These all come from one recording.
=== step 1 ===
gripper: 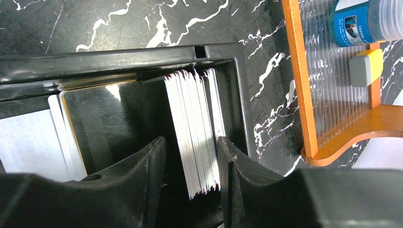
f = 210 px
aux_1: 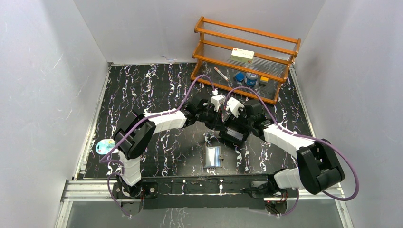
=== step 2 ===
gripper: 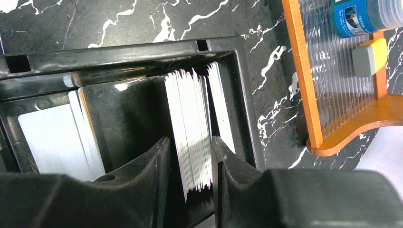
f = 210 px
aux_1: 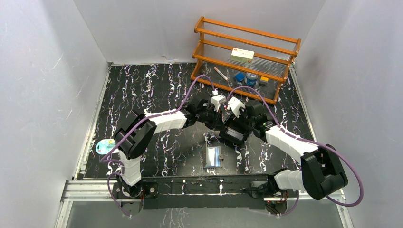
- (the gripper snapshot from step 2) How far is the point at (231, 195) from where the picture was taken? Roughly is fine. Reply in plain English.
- Roughly 6 centimeters.
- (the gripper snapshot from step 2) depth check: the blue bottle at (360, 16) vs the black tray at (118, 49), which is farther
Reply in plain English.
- The farther one is the blue bottle.
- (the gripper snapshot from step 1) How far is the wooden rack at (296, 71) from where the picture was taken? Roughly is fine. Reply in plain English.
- Somewhere near 24 centimeters.
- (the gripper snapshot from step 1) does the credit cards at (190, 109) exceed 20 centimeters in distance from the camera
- no
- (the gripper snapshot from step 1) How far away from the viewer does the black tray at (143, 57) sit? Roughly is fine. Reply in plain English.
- It's about 10 centimeters away.
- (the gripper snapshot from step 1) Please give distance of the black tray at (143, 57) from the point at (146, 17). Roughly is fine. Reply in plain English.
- Around 9 centimeters, point to point.
